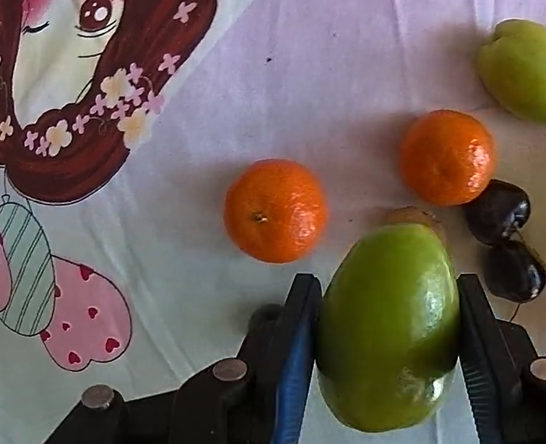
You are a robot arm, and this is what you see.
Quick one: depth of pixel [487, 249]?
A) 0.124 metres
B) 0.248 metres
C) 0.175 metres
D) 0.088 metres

C) 0.175 metres

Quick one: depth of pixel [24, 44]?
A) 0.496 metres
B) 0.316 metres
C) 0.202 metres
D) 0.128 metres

C) 0.202 metres

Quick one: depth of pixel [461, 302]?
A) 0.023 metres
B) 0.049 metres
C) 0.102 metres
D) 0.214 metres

C) 0.102 metres

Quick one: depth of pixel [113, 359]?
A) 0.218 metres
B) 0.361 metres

A) 0.218 metres

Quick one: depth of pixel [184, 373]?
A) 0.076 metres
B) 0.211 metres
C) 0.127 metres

B) 0.211 metres

